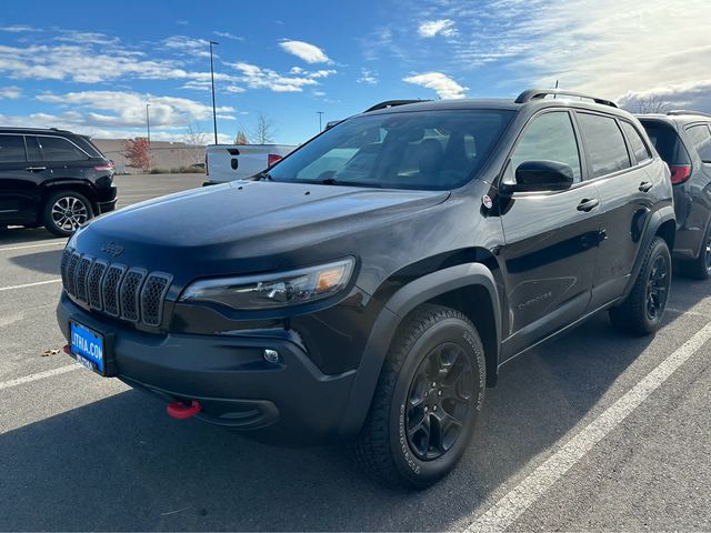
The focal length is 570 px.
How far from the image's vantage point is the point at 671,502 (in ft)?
8.13

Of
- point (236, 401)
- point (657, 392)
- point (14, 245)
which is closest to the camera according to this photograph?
point (236, 401)

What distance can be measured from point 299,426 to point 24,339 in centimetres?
341

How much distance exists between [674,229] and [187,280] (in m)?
4.30

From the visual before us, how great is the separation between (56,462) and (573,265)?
302cm

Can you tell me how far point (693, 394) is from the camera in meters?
3.53

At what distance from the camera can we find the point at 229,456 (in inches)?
113

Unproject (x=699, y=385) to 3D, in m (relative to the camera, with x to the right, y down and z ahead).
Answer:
(2.22, 0.77, 3.65)

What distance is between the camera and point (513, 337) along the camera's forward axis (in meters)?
3.01

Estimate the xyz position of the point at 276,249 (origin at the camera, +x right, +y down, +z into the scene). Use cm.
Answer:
(-30, -6, 210)

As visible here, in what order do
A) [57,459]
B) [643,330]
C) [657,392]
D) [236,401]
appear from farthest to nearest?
[643,330], [657,392], [57,459], [236,401]

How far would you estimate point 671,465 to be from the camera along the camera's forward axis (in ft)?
9.04

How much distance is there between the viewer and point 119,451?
2.91 meters

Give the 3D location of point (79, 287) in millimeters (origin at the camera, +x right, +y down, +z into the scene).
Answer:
(-1264, 94, 2588)

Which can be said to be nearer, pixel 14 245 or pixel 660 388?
pixel 660 388

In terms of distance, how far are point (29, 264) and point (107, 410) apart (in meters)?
4.92

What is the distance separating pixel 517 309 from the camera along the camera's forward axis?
298 centimetres

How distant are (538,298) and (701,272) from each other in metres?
4.34

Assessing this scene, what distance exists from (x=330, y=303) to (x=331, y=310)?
2 cm

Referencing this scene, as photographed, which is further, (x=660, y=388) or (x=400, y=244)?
(x=660, y=388)

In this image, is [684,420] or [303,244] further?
[684,420]

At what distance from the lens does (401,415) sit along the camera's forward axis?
7.68 feet

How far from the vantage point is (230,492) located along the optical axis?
2578mm
